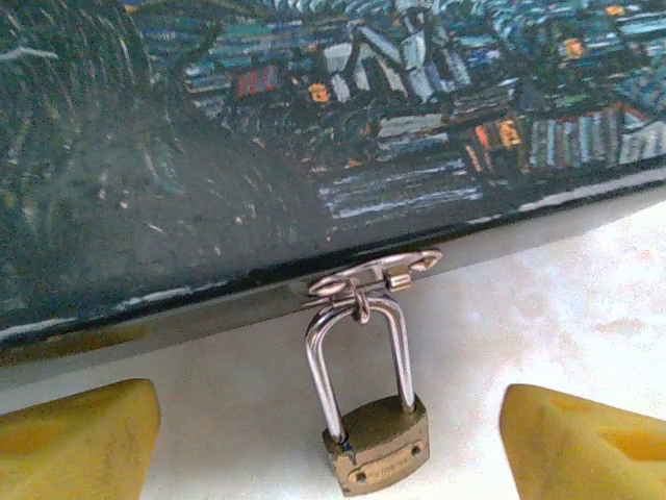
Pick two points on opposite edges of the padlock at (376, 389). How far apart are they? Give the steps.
Actual size ≈ 2.5 cm
Edge pixels: (321, 403), (411, 381)
Size in the image = √((411 - 321)² + (403 - 381)²) = 93 px
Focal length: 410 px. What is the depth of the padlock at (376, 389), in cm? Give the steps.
Depth = focal length × actual size / size in the image = 410 × 2.5 / 93 = 11.0 cm
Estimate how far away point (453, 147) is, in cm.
6.5
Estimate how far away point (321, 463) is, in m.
0.130
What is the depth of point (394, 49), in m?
0.068
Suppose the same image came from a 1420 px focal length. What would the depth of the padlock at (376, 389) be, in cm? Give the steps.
Depth = focal length × actual size / size in the image = 1420 × 2.5 / 93 = 38.2 cm
